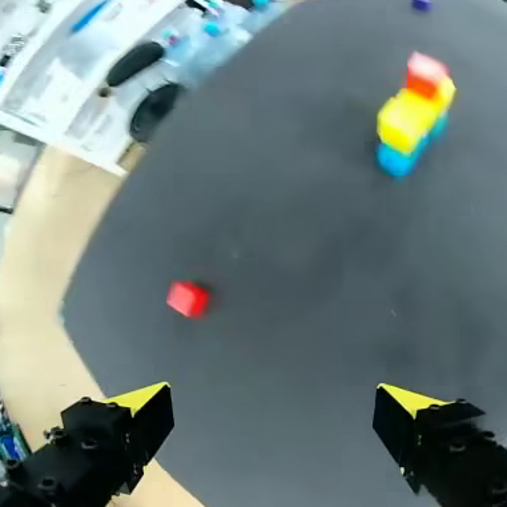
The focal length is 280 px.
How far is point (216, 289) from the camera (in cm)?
32.9
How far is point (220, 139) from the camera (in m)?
0.348
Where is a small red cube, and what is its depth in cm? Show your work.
Location: (188, 298)
Edges: (170, 290), (205, 307)
Size in the image = sqrt((205 - 170)^2 + (307 - 290)^2) = 39 px
Physical size: about 4.6 cm
Distance = focal length * physical size / size in the image = 280 * 4.6 / 39 = 33.0 cm
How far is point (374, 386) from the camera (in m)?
0.265
